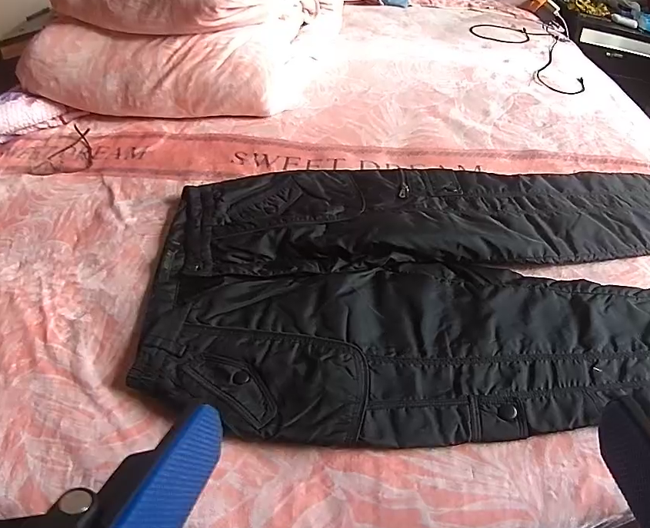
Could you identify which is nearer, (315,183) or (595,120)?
(315,183)

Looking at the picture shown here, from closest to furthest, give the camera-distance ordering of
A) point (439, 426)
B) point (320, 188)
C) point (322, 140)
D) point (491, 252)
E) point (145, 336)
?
1. point (439, 426)
2. point (145, 336)
3. point (491, 252)
4. point (320, 188)
5. point (322, 140)

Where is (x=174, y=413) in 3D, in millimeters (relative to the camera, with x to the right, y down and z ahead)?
(-162, 153, 461)

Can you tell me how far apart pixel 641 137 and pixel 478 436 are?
2.819 feet

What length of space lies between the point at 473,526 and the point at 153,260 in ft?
1.641

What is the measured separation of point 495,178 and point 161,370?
55.3 cm

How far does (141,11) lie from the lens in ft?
2.542

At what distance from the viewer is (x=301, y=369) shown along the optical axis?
18.59 inches

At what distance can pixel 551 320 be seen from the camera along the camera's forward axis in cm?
50.8

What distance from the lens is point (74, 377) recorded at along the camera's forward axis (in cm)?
48.8

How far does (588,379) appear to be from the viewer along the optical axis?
44.9 centimetres

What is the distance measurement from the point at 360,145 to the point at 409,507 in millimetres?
597

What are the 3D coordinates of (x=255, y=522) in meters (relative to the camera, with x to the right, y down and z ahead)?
(-0.071, 0.229, 0.376)

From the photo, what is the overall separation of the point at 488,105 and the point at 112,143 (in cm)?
76.4

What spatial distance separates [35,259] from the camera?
62.1cm

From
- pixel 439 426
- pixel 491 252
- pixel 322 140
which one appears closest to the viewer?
pixel 439 426

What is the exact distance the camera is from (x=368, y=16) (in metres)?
1.331

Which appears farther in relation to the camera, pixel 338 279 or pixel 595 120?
pixel 595 120

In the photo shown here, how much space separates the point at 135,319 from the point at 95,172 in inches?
14.39

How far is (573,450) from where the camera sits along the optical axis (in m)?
0.397

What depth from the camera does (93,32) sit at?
0.827m

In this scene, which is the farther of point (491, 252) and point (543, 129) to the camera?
point (543, 129)

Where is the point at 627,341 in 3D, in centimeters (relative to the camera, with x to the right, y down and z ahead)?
(36.0, 9.6, 47.9)
